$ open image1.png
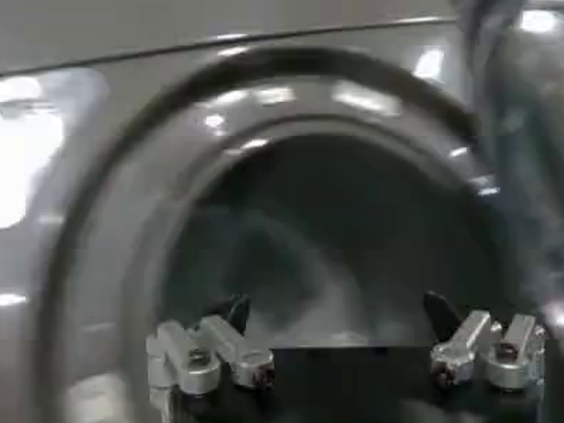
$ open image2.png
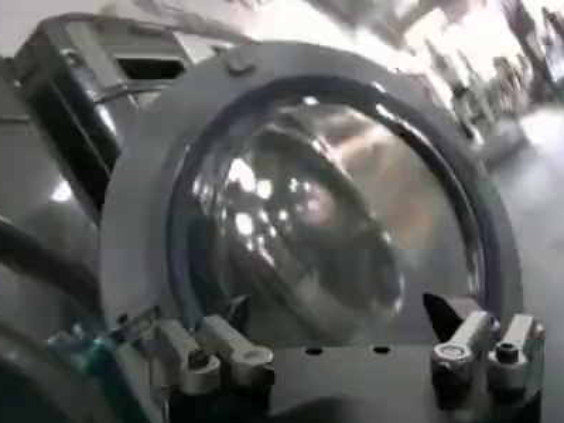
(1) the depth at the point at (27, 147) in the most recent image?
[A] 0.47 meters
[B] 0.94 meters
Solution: [A] 0.47 meters
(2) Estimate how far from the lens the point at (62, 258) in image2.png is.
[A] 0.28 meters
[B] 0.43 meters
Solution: [B] 0.43 meters
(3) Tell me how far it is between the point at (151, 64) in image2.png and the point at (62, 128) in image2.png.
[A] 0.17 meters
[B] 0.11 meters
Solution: [A] 0.17 meters
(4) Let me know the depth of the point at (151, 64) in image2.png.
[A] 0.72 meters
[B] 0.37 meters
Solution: [A] 0.72 meters
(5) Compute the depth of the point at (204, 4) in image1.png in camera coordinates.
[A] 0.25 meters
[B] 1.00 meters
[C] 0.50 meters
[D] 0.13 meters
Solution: [C] 0.50 meters
